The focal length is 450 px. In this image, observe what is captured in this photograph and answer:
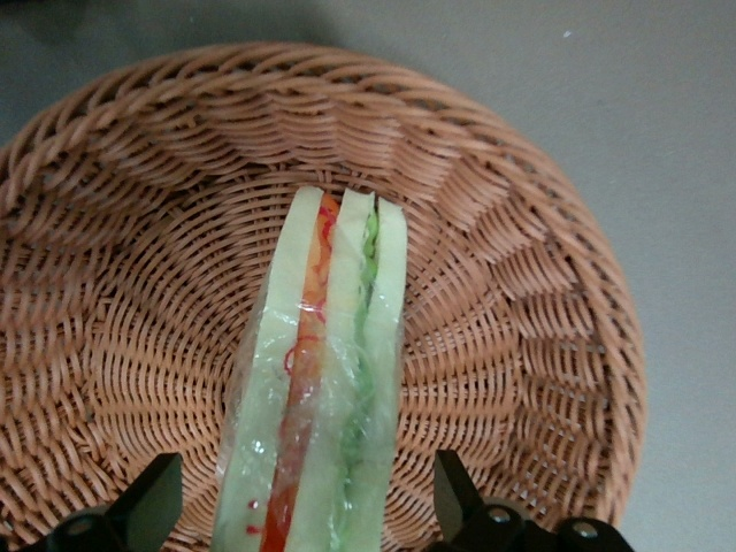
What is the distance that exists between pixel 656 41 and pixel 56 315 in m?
0.296

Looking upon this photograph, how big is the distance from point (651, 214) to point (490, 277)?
84mm

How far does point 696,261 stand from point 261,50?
218mm

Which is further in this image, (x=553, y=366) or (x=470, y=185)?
(x=553, y=366)

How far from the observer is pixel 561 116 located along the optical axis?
0.203m

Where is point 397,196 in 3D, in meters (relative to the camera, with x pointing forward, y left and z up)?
(0.200, -0.012, 0.038)

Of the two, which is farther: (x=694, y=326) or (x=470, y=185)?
(x=694, y=326)

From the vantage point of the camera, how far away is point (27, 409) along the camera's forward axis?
0.205m

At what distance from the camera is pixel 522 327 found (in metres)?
0.210

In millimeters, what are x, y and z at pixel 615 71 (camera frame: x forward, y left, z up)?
(198, -109, 94)

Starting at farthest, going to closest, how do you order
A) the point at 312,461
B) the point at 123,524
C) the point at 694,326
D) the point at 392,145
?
1. the point at 694,326
2. the point at 392,145
3. the point at 312,461
4. the point at 123,524

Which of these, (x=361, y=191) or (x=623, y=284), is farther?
(x=361, y=191)

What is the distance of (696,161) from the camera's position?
206 mm

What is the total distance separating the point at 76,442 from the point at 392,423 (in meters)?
0.178

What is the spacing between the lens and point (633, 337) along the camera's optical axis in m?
0.170

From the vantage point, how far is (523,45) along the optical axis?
0.196 m

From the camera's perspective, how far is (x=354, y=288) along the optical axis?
162mm

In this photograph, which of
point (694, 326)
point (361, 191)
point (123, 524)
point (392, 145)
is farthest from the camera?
point (694, 326)

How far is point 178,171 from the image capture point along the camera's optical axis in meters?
0.188

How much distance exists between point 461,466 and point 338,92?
125mm

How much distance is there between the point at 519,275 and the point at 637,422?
75mm

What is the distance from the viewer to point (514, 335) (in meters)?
0.215

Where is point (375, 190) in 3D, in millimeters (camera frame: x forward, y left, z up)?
(198, -2, 40)
